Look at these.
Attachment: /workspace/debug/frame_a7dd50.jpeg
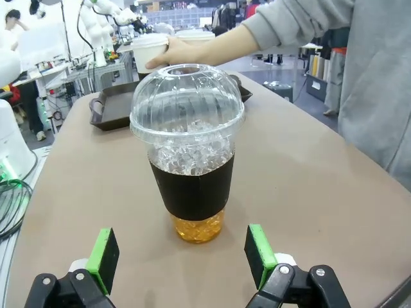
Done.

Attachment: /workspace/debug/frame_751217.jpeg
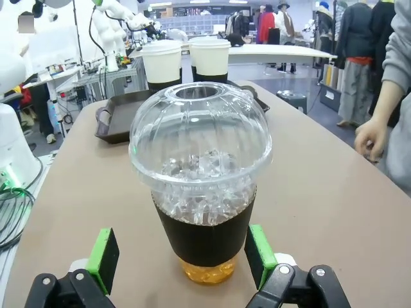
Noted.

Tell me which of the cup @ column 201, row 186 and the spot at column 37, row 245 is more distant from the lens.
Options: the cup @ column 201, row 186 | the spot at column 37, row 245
the spot at column 37, row 245
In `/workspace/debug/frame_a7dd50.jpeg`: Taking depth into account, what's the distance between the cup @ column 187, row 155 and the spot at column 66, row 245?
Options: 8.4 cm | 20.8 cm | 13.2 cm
20.8 cm
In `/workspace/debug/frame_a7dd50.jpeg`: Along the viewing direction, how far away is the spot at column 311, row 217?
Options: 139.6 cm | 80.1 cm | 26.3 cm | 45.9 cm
26.3 cm
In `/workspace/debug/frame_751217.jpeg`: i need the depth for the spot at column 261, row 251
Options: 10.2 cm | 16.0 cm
10.2 cm
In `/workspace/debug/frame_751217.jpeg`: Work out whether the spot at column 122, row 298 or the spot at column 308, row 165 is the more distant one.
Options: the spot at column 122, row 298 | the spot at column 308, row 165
the spot at column 308, row 165
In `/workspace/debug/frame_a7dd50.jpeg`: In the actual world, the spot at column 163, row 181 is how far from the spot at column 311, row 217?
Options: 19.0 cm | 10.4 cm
19.0 cm
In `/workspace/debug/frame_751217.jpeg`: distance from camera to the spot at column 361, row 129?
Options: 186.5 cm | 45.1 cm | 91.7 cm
45.1 cm
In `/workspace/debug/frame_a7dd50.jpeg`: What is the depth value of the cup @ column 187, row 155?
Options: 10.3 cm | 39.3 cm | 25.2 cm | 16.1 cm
16.1 cm
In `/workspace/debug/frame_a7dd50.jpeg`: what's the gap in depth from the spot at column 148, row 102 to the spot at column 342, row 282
2.9 cm
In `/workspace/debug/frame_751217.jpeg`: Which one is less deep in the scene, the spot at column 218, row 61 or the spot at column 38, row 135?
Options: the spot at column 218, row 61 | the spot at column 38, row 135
the spot at column 218, row 61
